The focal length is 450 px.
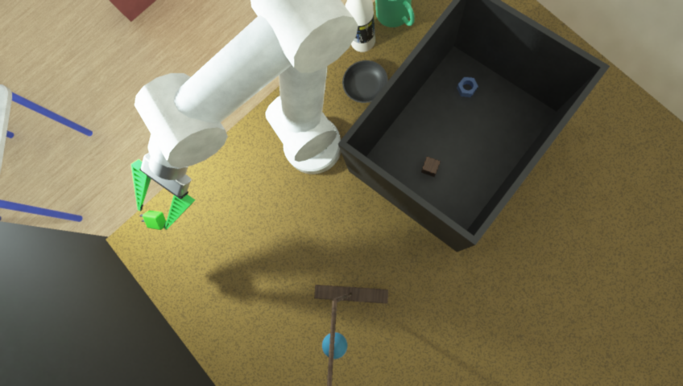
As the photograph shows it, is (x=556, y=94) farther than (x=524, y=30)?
Yes

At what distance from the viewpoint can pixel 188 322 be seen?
1.010 m

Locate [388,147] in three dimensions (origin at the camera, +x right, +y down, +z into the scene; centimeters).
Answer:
(10.8, -10.5, 103.1)

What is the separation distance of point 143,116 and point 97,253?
454 mm

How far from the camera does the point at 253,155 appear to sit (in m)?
1.067

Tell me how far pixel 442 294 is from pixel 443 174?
26.5 centimetres

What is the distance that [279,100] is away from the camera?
86.5 centimetres

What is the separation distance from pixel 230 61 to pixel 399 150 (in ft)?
1.670

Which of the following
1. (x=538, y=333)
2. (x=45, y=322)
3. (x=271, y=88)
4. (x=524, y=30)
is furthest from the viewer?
(x=271, y=88)

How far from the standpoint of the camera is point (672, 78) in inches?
43.74

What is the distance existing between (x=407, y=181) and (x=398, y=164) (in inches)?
1.74

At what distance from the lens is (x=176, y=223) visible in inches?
41.58

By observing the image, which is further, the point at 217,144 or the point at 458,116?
the point at 458,116

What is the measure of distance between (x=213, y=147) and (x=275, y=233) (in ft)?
1.140

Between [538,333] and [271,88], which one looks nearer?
[538,333]

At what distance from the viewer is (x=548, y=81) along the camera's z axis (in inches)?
36.59

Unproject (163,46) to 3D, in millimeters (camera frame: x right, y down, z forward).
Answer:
(-805, -663, 2024)

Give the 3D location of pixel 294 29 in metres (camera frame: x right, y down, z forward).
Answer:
(-0.058, -0.201, 0.551)

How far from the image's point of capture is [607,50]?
1.215 metres

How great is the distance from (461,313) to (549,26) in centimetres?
69.2

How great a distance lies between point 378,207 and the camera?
1.011 metres

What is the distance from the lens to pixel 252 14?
6.576ft

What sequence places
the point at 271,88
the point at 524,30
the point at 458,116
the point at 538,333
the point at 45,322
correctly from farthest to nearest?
the point at 271,88 → the point at 458,116 → the point at 538,333 → the point at 524,30 → the point at 45,322
